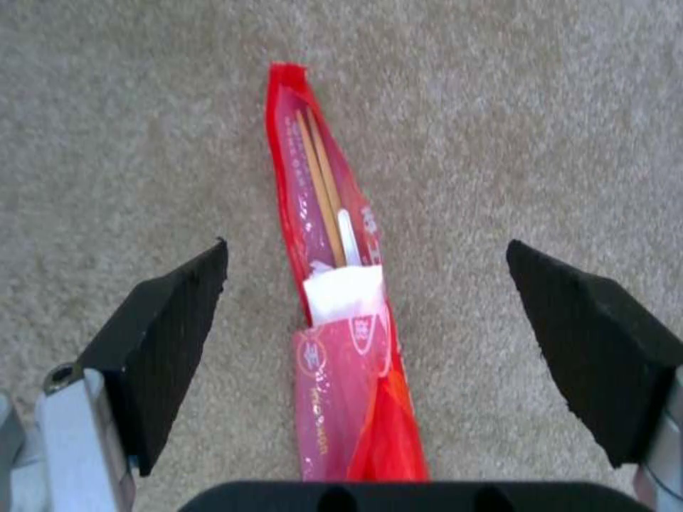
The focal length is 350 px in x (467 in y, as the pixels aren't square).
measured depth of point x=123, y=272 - 19.2 centimetres
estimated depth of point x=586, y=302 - 8.9 centimetres
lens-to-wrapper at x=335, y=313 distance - 20.1 centimetres
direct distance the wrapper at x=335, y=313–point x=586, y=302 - 13.2 centimetres
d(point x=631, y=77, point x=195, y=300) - 36.0 centimetres
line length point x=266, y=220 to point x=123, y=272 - 8.2 centimetres
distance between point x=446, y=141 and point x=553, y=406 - 17.4 centimetres
